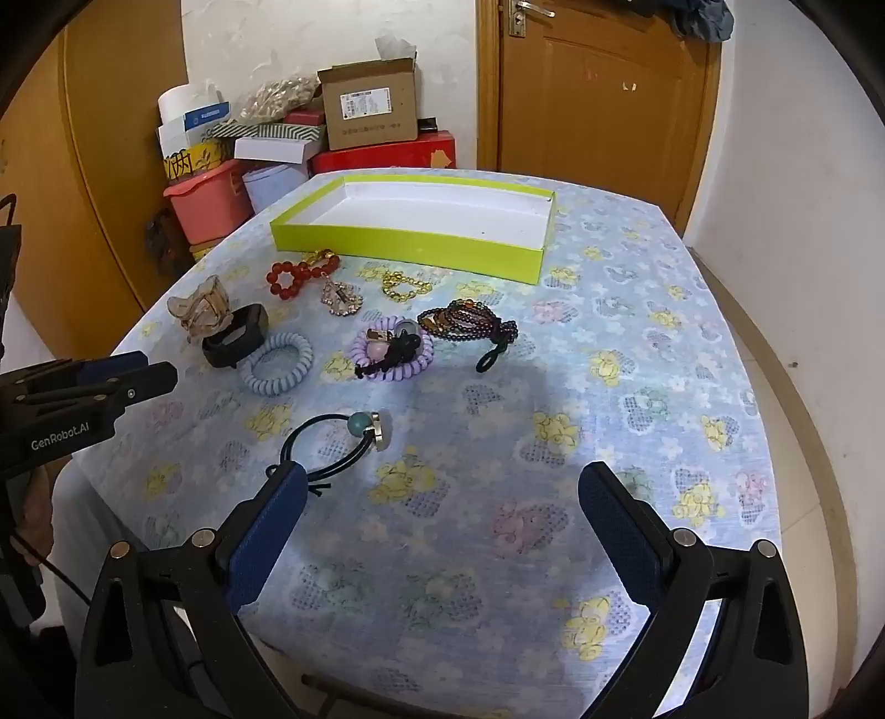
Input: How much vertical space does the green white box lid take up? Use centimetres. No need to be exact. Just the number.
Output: 3
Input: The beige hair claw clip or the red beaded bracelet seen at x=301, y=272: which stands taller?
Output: beige hair claw clip
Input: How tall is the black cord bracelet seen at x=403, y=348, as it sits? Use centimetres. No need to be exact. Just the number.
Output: 2
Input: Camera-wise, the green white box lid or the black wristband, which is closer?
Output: black wristband
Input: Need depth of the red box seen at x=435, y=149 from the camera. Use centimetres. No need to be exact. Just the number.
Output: 79
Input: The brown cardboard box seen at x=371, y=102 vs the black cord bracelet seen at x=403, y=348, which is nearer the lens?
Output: black cord bracelet
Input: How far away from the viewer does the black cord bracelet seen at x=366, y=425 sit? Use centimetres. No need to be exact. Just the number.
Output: 17
